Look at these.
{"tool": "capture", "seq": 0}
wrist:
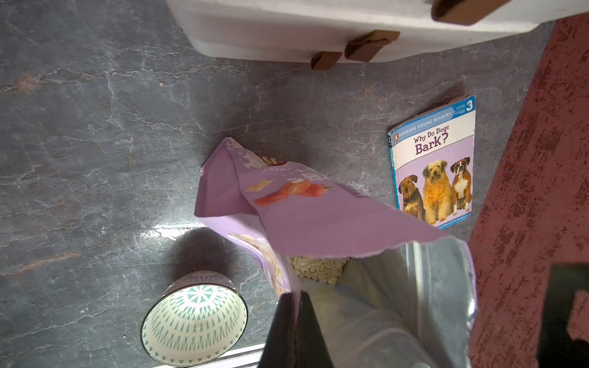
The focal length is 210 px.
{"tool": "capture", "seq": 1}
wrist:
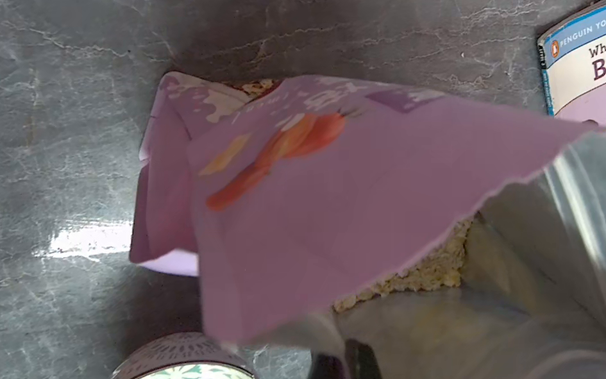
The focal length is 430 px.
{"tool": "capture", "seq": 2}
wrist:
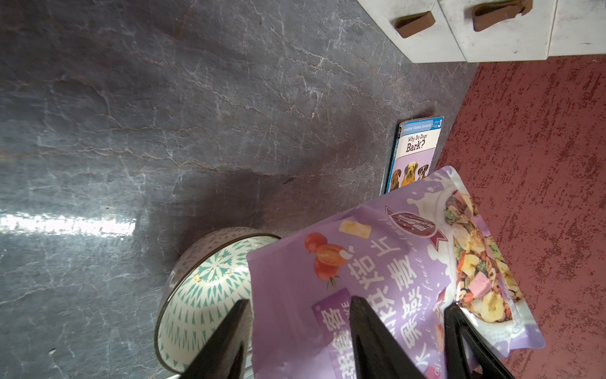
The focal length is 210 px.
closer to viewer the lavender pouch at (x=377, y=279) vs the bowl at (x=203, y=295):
lavender pouch
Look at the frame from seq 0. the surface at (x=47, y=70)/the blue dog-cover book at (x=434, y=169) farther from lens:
blue dog-cover book at (x=434, y=169)
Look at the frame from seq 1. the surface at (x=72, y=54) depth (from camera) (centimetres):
24.2
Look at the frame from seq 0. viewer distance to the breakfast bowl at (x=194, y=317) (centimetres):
30.1
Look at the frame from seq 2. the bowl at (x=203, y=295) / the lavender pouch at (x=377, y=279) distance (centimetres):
16.2
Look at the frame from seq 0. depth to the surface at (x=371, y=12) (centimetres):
11.5
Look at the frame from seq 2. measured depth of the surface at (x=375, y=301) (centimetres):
13.4
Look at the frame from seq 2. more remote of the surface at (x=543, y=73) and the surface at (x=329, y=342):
surface at (x=543, y=73)
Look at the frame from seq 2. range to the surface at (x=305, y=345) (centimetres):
11.8
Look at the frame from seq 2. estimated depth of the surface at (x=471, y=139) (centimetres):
60.5
